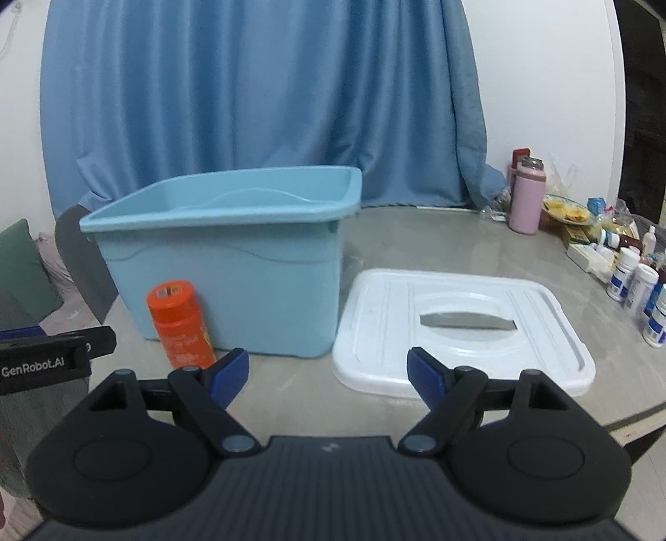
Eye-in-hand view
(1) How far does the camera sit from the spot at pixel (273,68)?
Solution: Approximately 68.7 cm
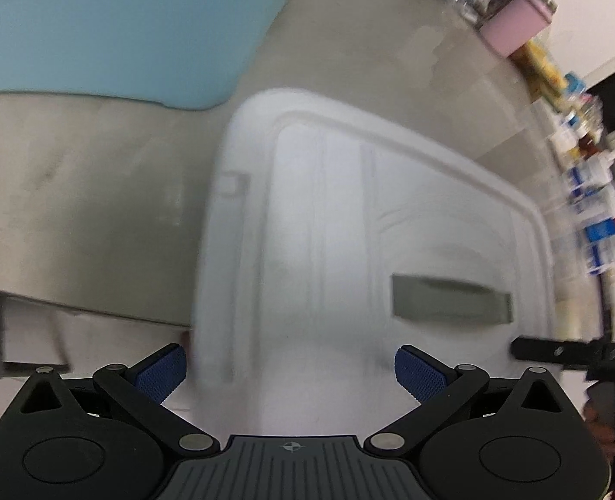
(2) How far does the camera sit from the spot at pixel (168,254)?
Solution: Approximately 13.3 cm
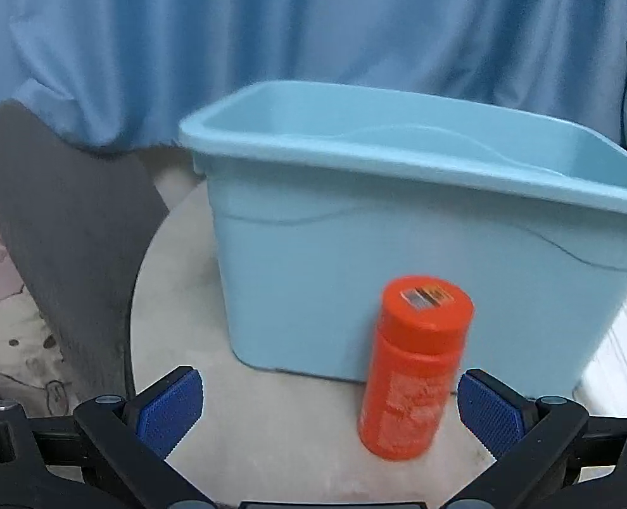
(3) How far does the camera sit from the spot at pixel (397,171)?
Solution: Approximately 23.1 cm
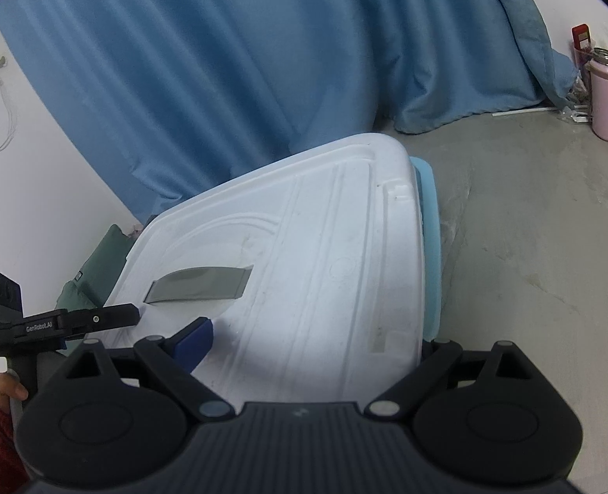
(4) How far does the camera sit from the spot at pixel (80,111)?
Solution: Approximately 75.5 cm
